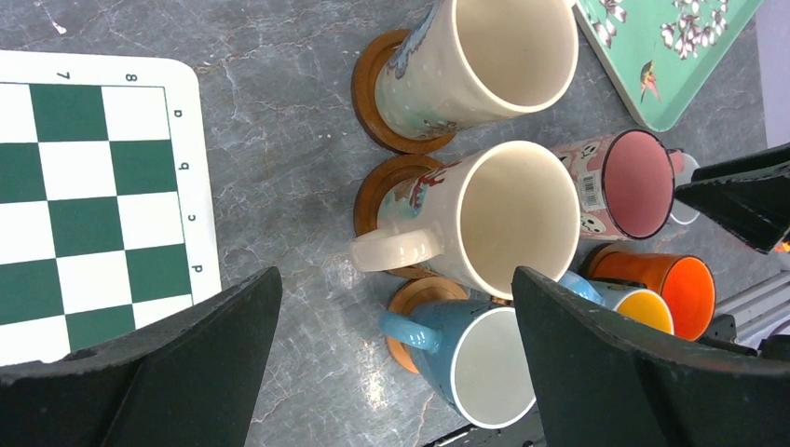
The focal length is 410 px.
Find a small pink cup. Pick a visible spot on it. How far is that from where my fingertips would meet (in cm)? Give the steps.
Where the fingertips would meet: at (396, 275), depth ≈ 14.9 cm
Small pink cup: at (618, 165), depth ≈ 30.3 cm
Forward = object depth - fingertip depth = 30.3 - 14.9 = 15.4 cm
Right of the fingertips ≈ 16.5 cm
Down from the fingertips ≈ -6.4 cm
Straight-line distance = sqrt(forward^2 + right^2 + down^2) = sqrt(15.4^2 + 16.5^2 + (-6.4)^2) = 23.5 cm
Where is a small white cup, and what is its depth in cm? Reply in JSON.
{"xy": [478, 219], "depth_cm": 31.0}
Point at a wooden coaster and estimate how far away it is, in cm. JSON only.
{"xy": [385, 44], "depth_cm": 34.1}
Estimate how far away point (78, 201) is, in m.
0.261
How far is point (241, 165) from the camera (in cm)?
30.4
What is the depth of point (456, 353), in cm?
25.5
